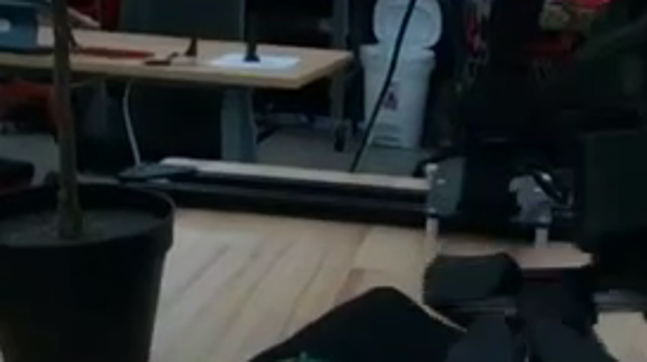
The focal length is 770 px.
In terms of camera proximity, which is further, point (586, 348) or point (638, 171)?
point (638, 171)

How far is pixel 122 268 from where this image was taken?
467 mm

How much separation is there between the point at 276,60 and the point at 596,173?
252.0 centimetres

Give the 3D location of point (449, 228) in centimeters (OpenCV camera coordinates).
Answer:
(12.6, 4.7, 75.2)

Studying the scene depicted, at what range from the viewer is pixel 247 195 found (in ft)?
2.689

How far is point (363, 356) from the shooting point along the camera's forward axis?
48.5 cm

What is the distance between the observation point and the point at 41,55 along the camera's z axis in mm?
2433

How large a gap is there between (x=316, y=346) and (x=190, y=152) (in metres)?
2.273

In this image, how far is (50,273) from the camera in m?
0.452

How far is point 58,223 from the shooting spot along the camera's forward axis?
48.6cm

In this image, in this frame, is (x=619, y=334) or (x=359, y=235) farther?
(x=359, y=235)

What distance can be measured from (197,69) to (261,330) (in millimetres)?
1970

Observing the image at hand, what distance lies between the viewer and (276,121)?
476.8cm

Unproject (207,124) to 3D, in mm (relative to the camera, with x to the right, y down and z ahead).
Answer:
(-374, -186, 2689)

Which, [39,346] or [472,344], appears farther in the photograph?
[39,346]

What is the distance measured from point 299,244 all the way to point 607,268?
0.477m

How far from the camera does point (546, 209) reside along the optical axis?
2.489ft

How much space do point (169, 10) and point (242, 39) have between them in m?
0.326

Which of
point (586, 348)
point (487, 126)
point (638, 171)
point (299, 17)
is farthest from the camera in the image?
point (299, 17)

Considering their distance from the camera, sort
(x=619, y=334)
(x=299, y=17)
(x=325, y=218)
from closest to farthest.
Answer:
(x=619, y=334) < (x=325, y=218) < (x=299, y=17)

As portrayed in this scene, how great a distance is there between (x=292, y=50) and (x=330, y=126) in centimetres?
165.8

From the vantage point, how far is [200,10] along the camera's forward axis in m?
3.261

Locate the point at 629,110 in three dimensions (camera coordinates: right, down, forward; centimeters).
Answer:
(11.0, -2.6, 26.6)
